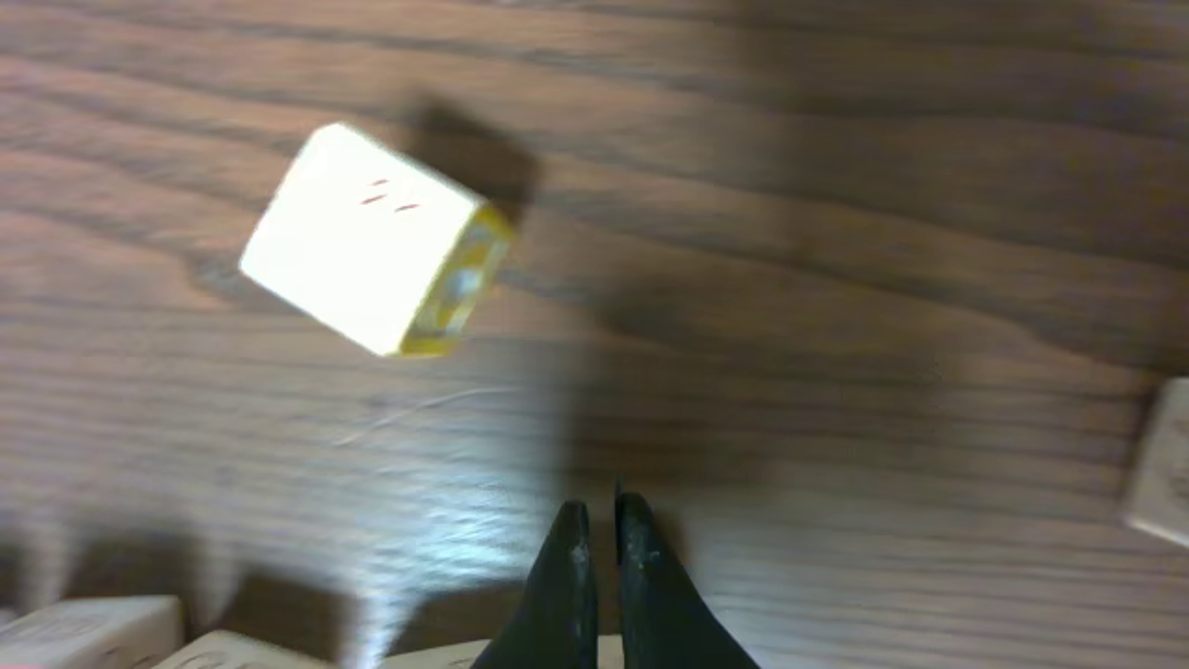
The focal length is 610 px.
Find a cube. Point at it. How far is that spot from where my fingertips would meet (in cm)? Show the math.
Where the fingertips would meet: at (587, 553), depth ≈ 9.5 cm
Cube: at (378, 244), depth ≈ 9.7 cm
Ahead = object depth - fingertip depth = 9.7 - 9.5 = 0.2 cm
Right of the fingertips ≈ -3.4 cm
Down from the fingertips ≈ -4.9 cm
Distance = √(ahead² + right² + down²) = √(0.2² + (-3.4)² + (-4.9)²) = 6.0 cm
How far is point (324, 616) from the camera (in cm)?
12.8
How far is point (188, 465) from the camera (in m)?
0.132
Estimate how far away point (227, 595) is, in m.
0.130
